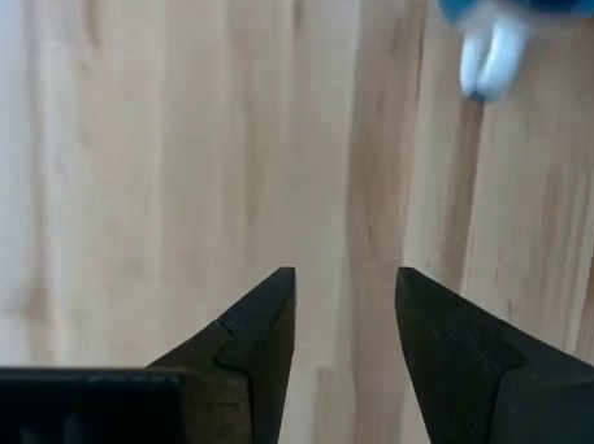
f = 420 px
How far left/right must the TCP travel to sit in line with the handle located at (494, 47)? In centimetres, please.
7.7 cm right

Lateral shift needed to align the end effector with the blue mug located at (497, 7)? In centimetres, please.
6.8 cm right

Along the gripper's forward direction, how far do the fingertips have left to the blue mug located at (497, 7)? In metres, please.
0.103 m

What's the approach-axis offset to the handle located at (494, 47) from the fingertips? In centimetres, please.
12.1 cm

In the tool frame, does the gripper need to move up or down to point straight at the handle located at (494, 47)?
up

